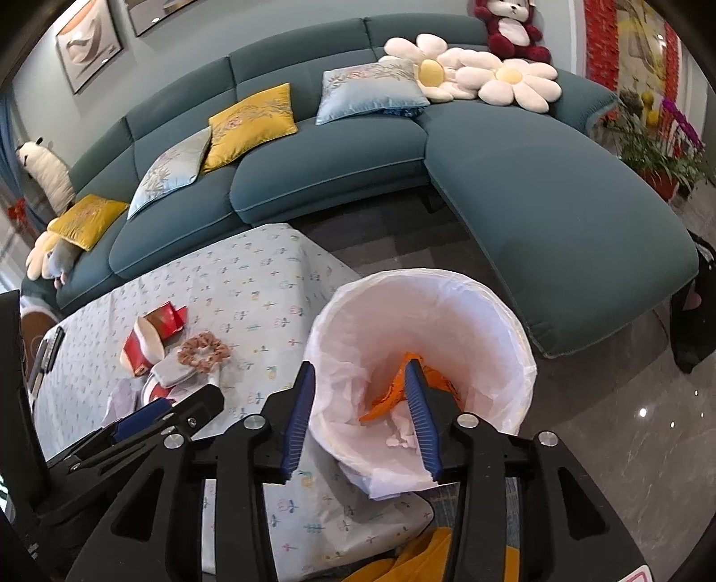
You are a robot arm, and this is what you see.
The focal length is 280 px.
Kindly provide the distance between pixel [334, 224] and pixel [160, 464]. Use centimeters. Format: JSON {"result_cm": 117.9}
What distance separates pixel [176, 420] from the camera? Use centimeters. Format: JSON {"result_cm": 10.4}
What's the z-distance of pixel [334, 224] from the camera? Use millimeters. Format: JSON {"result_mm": 1172}
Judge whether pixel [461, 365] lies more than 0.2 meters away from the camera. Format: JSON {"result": true}
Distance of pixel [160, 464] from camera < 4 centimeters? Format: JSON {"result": false}
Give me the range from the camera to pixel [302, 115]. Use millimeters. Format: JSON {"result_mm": 1078}
